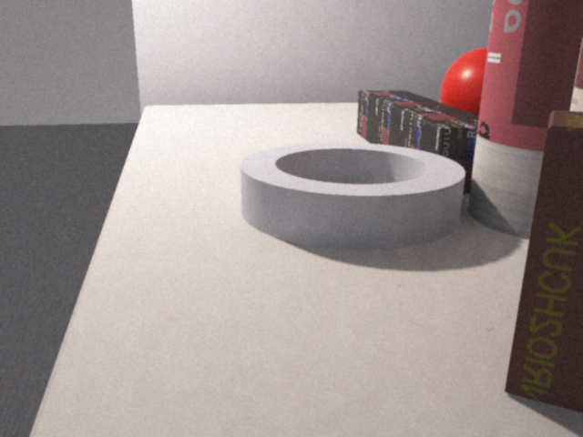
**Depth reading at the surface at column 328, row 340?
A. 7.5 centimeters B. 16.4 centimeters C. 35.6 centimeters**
B

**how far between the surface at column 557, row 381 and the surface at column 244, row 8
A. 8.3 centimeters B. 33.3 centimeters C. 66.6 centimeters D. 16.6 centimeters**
C

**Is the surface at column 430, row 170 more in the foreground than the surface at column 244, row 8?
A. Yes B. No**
A

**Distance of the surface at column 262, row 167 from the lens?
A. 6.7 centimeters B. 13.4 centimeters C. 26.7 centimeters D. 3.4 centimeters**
C

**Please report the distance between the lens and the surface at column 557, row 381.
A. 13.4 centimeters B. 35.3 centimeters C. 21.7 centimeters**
A

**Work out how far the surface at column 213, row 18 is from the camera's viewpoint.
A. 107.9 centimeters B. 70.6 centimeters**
B

